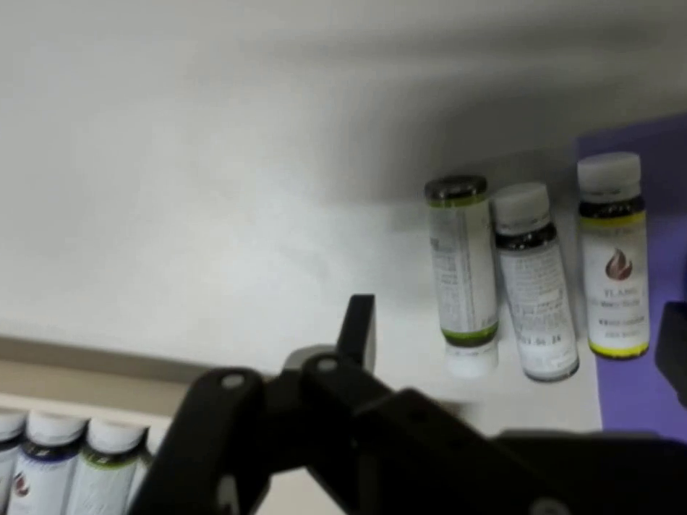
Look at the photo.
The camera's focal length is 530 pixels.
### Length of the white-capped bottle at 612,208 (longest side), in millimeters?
Approximately 80mm.

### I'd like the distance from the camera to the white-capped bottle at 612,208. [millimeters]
It's about 192mm away.

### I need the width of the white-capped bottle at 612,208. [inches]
0.9in

